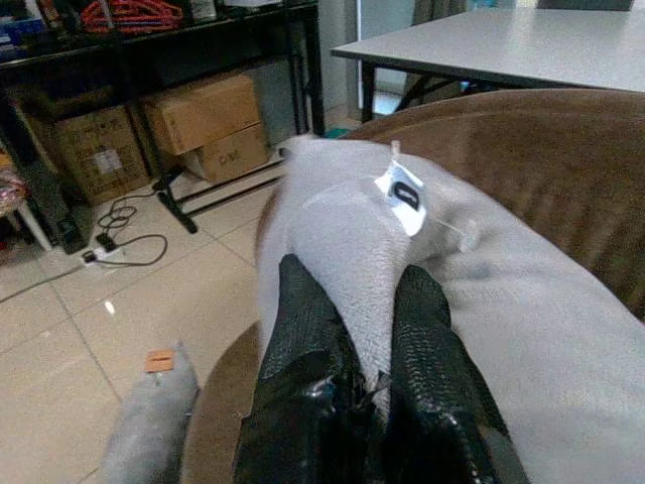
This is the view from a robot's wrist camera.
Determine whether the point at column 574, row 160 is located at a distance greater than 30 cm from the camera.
yes
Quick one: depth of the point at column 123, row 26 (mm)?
1305 mm
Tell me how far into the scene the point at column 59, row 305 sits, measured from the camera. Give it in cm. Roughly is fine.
133 cm
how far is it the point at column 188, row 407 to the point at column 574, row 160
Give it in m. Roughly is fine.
0.65 m
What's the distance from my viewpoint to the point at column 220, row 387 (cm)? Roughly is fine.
63 cm
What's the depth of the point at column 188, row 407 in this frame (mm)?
640 mm
